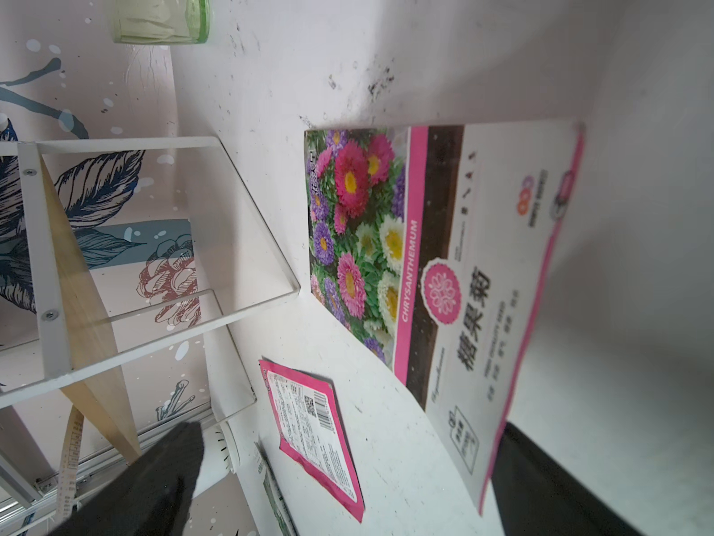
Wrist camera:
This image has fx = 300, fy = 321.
What distance separates point 606,339 from the camera (mm)?

100

Estimate the distance from the camera to point 283,495. Give it in mm.

447

Measure the straight-line distance from point 606,339 to point 629,215. Give it in mm.

37

how far away is point 239,466 from the camera in this shot
Give it in mm.

696

depth from camera for point 629,215
Give it in mm.

89

Which is at a greater distance from the camera, point 85,106 or point 553,376?

point 85,106

